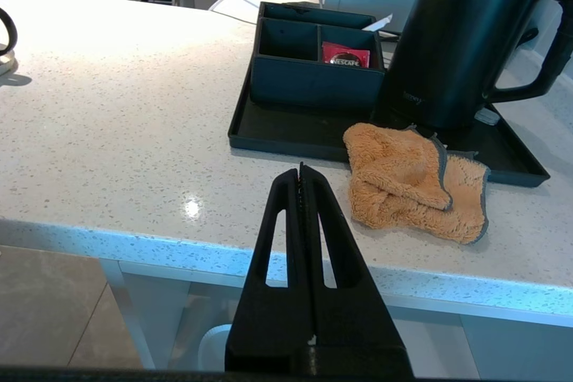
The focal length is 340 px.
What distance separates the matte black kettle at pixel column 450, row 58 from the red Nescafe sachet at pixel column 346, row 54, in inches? 5.0
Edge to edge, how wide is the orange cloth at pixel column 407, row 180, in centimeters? 11.6
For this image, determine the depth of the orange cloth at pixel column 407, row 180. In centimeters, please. 28.5
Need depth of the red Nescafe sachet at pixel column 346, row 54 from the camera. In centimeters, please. 44.0
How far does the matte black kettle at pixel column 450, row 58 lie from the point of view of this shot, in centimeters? 37.2
